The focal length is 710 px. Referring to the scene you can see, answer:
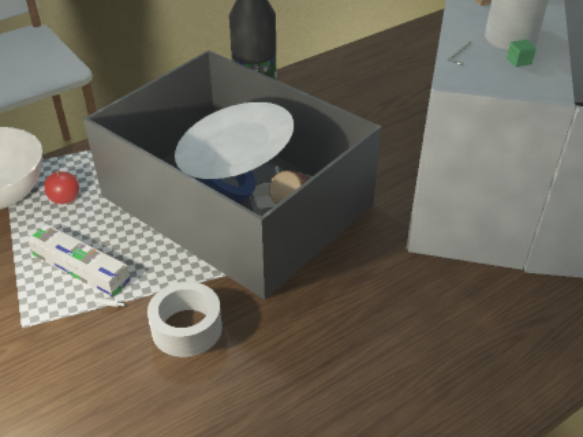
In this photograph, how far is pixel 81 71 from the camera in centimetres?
216.5

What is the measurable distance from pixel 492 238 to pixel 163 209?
540 millimetres

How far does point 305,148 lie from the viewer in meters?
1.330

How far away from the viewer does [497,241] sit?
1.148 meters

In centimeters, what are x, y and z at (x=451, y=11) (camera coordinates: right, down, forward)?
(26.0, -33.7, 117.5)

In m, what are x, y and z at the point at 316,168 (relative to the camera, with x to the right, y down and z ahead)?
(0.046, -0.093, 1.340)

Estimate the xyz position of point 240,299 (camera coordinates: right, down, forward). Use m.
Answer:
(-0.080, 0.129, 1.126)

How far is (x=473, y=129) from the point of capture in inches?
40.28

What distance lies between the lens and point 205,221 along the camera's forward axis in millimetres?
1117

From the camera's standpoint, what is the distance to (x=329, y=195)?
1.145 meters

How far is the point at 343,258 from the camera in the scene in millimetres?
1194

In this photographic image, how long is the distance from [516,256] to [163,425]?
0.618m

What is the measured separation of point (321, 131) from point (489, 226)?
341mm

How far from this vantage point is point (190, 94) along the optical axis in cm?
137.9

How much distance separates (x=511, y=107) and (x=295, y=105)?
42.3 cm

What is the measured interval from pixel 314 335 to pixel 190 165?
35.0cm

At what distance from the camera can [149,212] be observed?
1224 mm
